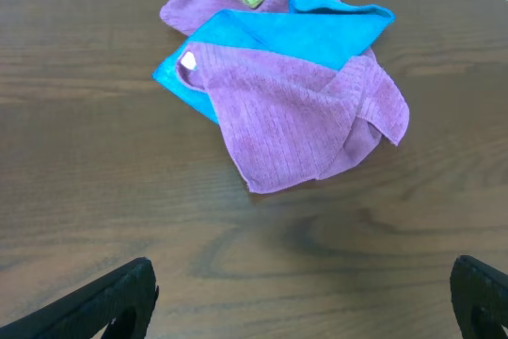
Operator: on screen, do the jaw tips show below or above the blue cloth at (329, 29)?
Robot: The jaw tips appear below the blue cloth at (329, 29) in the 2D image.
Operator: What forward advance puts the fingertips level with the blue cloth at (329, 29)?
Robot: Approximately 355 mm.
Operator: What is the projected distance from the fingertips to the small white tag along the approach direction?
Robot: 311 mm from the fingertips.
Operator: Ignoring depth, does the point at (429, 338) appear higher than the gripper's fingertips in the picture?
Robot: No.
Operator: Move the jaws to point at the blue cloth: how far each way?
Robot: 38 mm to the right and 71 mm up, roughly.
